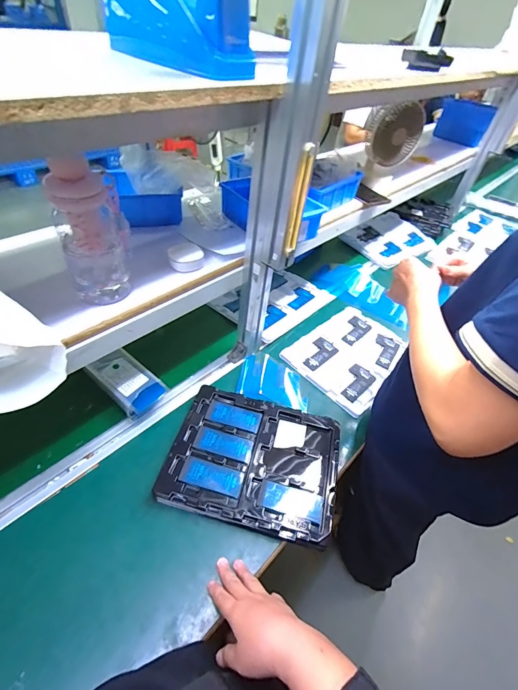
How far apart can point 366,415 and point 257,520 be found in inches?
12.03

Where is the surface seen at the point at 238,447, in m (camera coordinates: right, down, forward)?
(-0.035, 0.178, 0.590)

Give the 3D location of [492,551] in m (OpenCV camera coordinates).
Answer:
(0.966, 0.854, 1.402)

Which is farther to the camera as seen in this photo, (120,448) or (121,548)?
(120,448)

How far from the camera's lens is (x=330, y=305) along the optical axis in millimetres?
939

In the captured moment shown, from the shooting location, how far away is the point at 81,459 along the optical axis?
0.565m

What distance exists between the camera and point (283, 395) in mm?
671

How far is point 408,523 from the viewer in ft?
2.195

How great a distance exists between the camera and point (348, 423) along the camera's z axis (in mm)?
675

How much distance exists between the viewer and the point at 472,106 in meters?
1.386

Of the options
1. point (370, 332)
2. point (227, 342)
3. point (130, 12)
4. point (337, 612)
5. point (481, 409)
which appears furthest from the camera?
point (337, 612)

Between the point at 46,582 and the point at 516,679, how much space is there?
159.2 cm

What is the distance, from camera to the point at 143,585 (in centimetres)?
45.4

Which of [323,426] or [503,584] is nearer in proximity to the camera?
[323,426]

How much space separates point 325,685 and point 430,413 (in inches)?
10.41

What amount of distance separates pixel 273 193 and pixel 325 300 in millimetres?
482

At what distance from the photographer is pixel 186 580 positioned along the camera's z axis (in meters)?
0.463

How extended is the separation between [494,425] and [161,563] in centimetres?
45.1

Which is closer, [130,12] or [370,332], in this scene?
[130,12]

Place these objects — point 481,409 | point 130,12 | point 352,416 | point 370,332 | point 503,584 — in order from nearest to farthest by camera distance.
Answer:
point 481,409 < point 130,12 < point 352,416 < point 370,332 < point 503,584

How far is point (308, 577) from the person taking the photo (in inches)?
40.02

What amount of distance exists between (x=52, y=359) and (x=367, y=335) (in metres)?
0.700

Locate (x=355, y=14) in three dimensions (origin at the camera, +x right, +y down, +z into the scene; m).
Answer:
(0.456, -1.570, 1.610)
